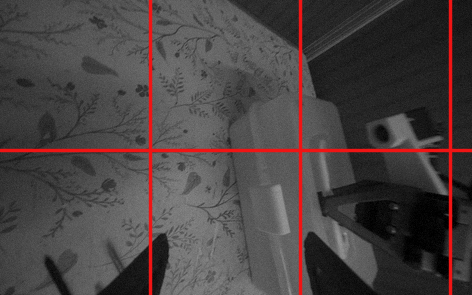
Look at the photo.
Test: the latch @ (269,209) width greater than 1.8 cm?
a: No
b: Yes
b
